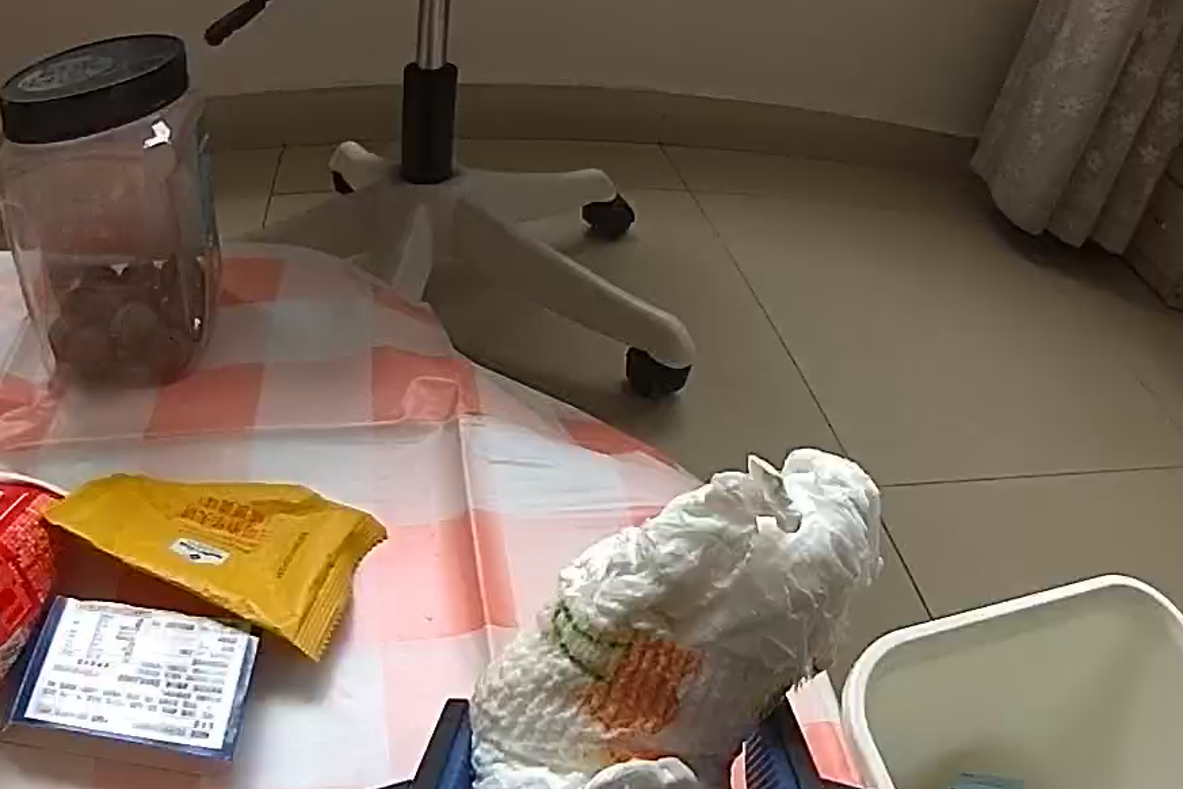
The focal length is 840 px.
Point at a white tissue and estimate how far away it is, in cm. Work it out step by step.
Location: (622, 701)
Edges: (517, 637), (729, 769)
Size in pixels = sqrt((729 - 517)**2 + (769 - 637)**2) = 250 px
True size ~ 3.5 cm
Depth = focal length * true size / size in pixels = 840 * 3.5 / 250 = 11.8 cm
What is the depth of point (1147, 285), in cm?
130.2
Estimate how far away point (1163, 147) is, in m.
1.087
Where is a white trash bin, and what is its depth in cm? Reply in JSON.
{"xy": [1090, 696], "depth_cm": 41.8}
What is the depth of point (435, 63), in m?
0.654
